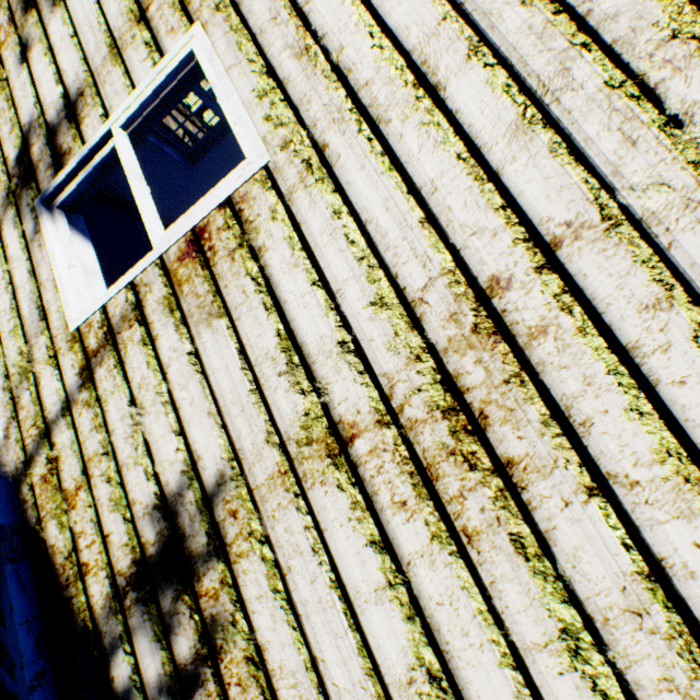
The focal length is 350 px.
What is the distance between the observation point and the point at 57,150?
92.2 inches

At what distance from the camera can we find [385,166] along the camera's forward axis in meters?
1.44

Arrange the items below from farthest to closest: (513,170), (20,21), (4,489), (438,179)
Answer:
1. (20,21)
2. (4,489)
3. (438,179)
4. (513,170)

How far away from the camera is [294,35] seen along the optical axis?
1672 millimetres

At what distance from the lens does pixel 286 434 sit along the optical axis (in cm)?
152

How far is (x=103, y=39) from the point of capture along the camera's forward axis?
2.24 meters

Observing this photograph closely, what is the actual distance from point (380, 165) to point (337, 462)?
123 centimetres

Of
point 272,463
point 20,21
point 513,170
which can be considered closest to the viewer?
point 513,170

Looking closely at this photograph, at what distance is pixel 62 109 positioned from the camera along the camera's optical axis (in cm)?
235

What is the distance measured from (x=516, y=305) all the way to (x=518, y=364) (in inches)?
8.1

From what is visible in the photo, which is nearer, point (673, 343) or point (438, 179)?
point (673, 343)

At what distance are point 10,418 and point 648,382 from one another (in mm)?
3391

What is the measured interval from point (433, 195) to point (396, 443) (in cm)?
97

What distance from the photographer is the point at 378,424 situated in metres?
1.37

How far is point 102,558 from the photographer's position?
6.17 feet

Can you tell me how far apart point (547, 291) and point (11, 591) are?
3.13 m

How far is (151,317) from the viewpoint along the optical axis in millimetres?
1884

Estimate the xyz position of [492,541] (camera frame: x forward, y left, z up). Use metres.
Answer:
(1.19, -0.48, -0.65)

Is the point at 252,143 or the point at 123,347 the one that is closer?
the point at 252,143

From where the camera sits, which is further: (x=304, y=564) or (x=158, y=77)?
(x=158, y=77)

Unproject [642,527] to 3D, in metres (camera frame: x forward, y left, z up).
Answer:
(1.04, -0.87, -0.53)

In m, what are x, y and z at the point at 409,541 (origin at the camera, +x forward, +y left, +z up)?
(1.29, -0.22, -0.71)

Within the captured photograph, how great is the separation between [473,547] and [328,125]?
5.90ft
